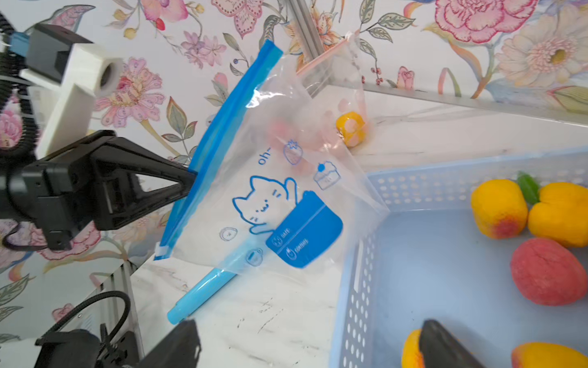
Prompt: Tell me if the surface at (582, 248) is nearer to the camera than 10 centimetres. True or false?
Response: False

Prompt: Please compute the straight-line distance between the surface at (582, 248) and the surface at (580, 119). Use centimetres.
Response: About 22.6 centimetres

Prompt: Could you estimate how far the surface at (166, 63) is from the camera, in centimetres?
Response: About 64.0 centimetres

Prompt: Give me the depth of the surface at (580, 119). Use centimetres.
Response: About 38.9 centimetres

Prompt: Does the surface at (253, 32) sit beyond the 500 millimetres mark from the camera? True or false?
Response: True

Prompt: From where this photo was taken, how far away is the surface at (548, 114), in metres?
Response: About 0.418 metres

